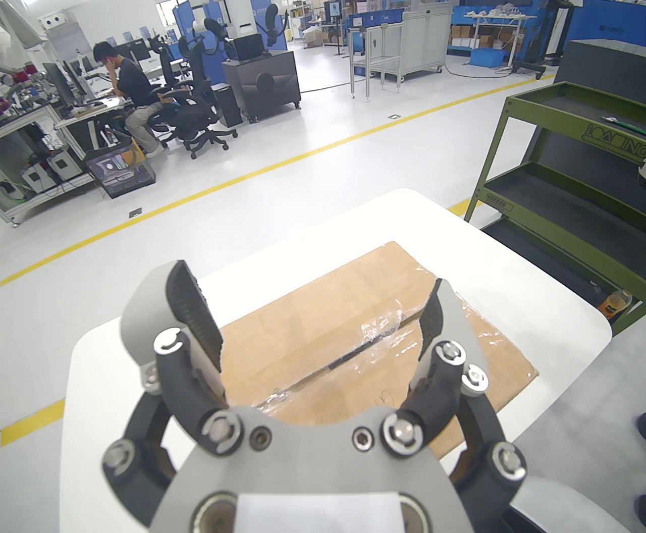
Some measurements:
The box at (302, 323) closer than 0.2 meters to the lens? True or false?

false

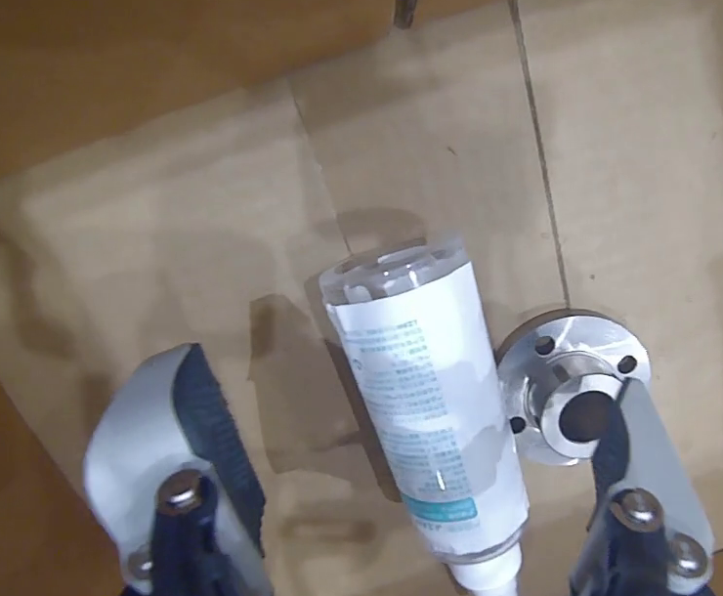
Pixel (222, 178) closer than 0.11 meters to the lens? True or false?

false

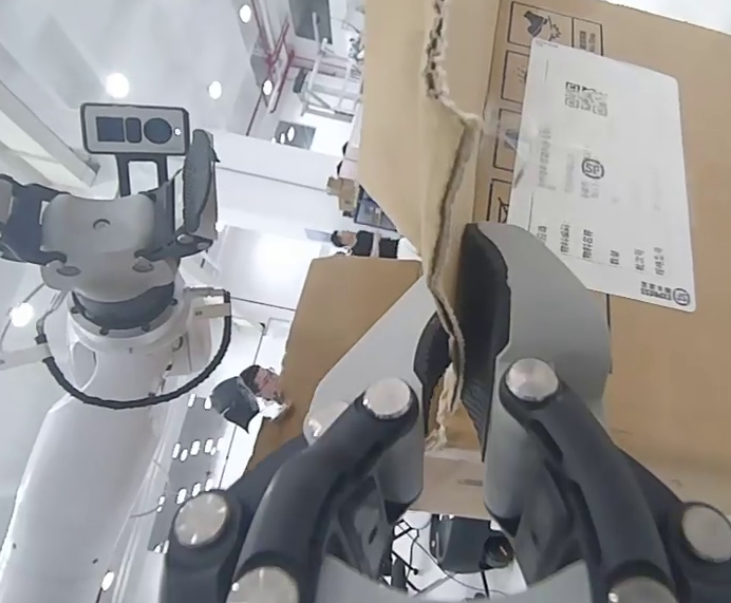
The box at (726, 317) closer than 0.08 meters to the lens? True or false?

false

